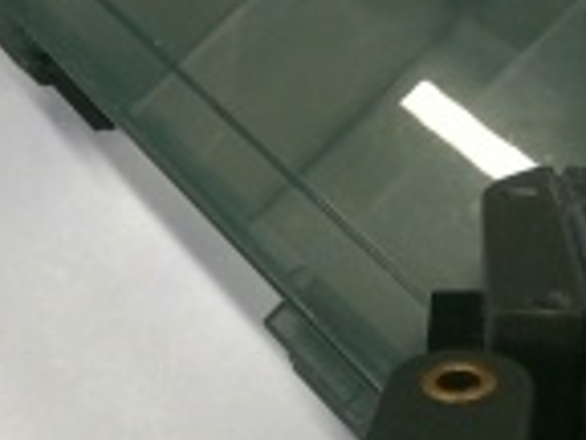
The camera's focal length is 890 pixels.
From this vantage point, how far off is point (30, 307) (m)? 0.209 m
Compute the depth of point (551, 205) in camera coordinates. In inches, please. 3.9 in
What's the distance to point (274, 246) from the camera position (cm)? 13.4 cm
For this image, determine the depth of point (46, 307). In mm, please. 207 mm
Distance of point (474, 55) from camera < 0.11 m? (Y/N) N
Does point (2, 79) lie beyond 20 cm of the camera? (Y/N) Y
